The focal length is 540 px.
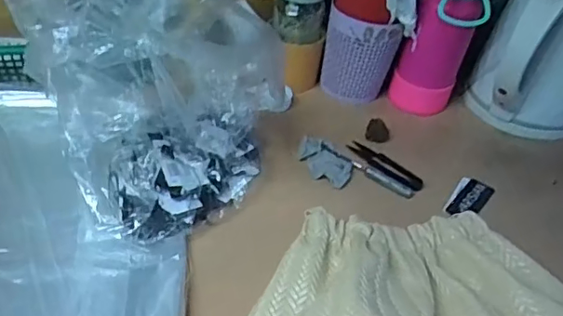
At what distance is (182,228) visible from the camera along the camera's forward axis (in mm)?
520

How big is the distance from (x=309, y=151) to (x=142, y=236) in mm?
232

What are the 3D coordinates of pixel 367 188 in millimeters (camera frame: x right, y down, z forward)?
(92, 35, 621)

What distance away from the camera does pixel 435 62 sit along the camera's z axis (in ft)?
2.32

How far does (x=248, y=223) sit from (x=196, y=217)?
76 mm

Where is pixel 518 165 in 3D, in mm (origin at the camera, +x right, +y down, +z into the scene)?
(270, 11, 670)

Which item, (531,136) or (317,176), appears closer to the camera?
(317,176)

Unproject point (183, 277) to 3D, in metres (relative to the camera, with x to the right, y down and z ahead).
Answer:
(-0.091, 0.110, 0.487)

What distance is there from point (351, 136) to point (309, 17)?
6.20 inches

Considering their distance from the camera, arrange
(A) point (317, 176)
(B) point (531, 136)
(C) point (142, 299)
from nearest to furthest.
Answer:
(C) point (142, 299), (A) point (317, 176), (B) point (531, 136)

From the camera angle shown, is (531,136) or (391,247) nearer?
(391,247)

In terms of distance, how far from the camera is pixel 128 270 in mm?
481

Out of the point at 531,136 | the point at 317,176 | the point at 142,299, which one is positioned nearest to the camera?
the point at 142,299

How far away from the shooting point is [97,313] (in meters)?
0.44

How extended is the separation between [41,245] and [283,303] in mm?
225

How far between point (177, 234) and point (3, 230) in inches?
6.47

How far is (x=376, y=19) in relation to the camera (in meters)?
0.67

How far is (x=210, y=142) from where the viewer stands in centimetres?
56.6

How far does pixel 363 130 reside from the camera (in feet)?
2.30

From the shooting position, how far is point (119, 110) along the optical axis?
50.4cm

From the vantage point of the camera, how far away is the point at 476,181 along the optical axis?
652 mm

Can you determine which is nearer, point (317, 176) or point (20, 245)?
point (20, 245)

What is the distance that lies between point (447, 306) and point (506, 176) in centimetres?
25.9
